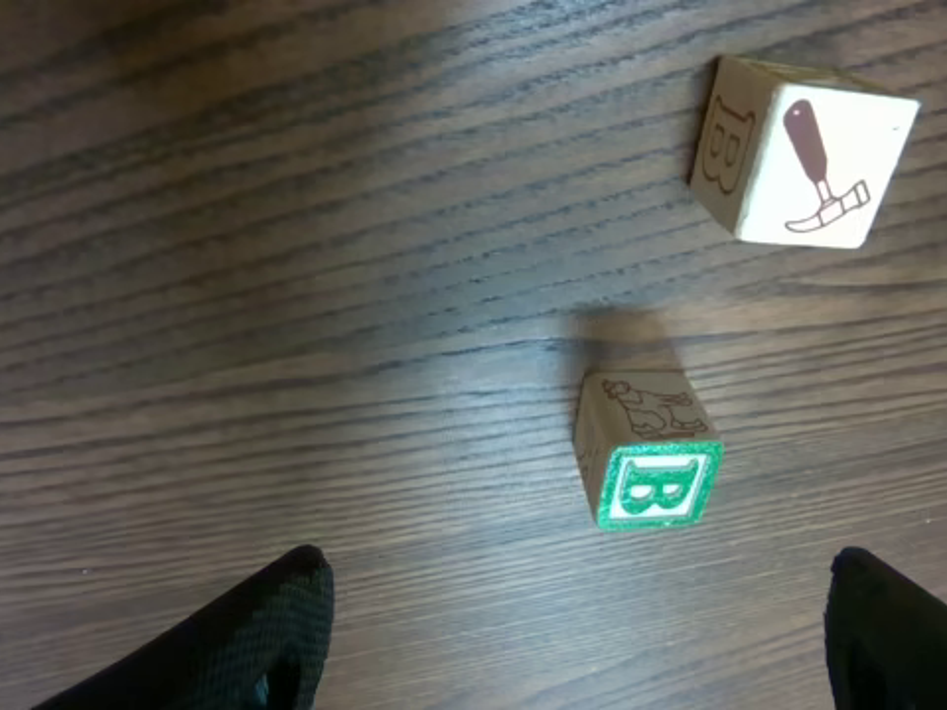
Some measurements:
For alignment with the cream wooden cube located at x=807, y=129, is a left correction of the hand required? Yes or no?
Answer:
no
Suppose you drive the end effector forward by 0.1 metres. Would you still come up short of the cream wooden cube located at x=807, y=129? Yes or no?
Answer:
no
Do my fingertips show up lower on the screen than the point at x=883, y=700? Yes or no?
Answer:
No.
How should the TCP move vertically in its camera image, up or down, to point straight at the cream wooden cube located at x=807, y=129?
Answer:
Up, as the camera sees it.
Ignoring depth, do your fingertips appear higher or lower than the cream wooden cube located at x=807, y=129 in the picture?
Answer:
In the picture, the fingertips appear lower than the cream wooden cube located at x=807, y=129.
